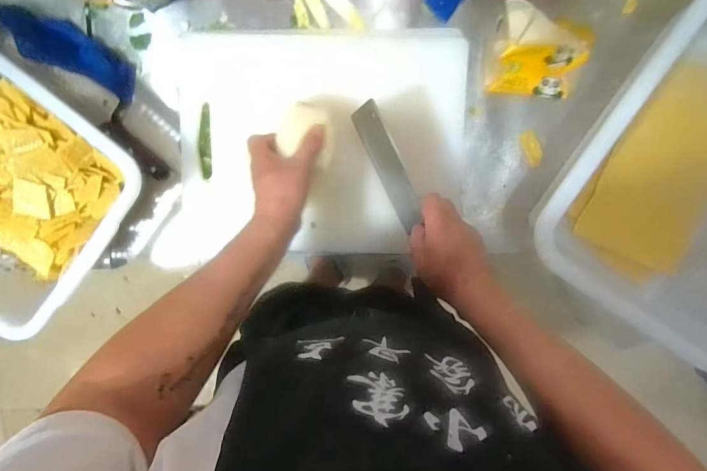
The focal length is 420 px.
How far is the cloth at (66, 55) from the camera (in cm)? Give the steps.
Endpoints: (0, 16), (135, 82)
Actual size ≈ 21.9 cm
Apparent size = √((135 - 0)² + (82 - 16)²) = 150 px
Distance from the camera = focal length · actual size / apparent size = 420 · 21.9 / 150 = 61.3 cm
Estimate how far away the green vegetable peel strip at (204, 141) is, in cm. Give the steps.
Endpoints: (202, 104), (205, 180)
Actual size ≈ 10.9 cm
Apparent size = √((205 - 202)² + (180 - 104)²) = 76 px
Distance from the camera = focal length · actual size / apparent size = 420 · 10.9 / 76 = 60.2 cm
